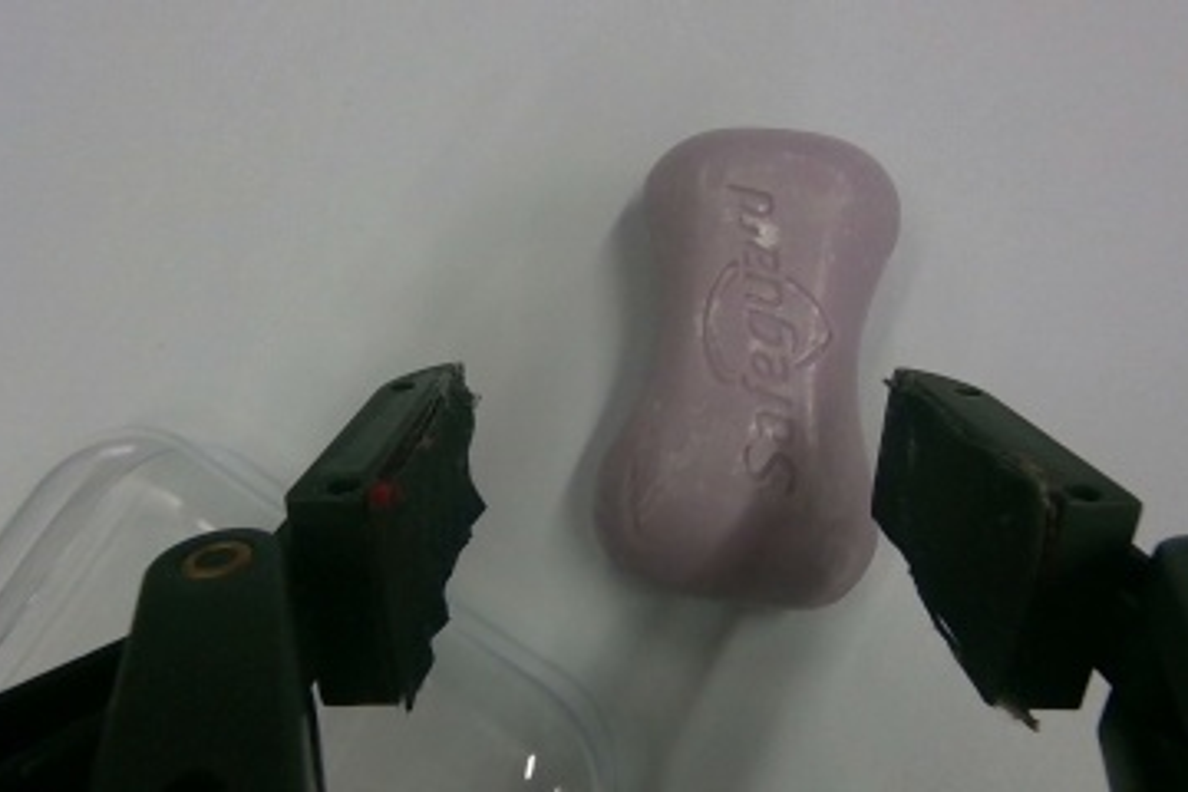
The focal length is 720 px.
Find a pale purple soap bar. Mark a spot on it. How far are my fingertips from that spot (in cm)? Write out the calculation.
Where the fingertips would meet: at (671, 443), depth: about 11.4 cm
Pale purple soap bar: at (734, 519), depth: about 12.1 cm
Ahead = object depth - fingertip depth = 12.1 - 11.4 = 0.7 cm
Right of the fingertips: about 1.1 cm
Down from the fingertips: about 1.3 cm
Straight-line distance = sqrt(ahead^2 + right^2 + down^2) = sqrt(0.7^2 + 1.1^2 + 1.3^2) = 1.8 cm
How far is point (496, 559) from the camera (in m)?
0.15
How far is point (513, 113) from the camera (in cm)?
18.0
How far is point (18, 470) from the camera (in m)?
0.17
